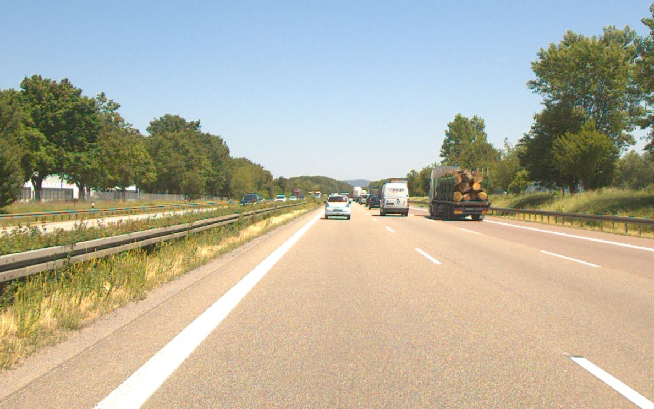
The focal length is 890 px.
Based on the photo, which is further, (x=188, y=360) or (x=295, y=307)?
(x=295, y=307)

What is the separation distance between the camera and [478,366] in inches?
317

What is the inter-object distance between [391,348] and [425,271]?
9.37 meters

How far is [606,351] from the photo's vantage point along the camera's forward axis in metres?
8.86

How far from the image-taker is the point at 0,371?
7.88 metres

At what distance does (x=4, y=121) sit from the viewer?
71013 millimetres

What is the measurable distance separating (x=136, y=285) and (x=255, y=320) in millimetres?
3507

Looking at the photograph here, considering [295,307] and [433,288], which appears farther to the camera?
[433,288]

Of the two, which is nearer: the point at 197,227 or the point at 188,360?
the point at 188,360

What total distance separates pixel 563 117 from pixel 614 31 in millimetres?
8814

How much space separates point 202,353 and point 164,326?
76.9 inches

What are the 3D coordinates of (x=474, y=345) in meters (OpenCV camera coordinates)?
(1.56, 1.42, 9.34)

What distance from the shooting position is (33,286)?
32.4ft

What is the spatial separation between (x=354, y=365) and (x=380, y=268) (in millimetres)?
11041

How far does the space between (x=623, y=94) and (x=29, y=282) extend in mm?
69563

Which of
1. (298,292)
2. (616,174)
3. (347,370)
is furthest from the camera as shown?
(616,174)

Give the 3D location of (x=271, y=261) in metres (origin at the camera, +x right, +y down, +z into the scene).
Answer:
(-1.25, 1.24, 20.29)

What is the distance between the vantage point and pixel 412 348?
29.3ft

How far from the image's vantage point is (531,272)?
60.5 feet

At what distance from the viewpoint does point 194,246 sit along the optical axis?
21.6 metres

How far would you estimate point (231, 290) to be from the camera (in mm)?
14432

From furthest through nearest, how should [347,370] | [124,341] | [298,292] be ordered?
[298,292]
[124,341]
[347,370]

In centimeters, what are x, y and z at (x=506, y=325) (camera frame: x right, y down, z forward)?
(216, 139, 1066)
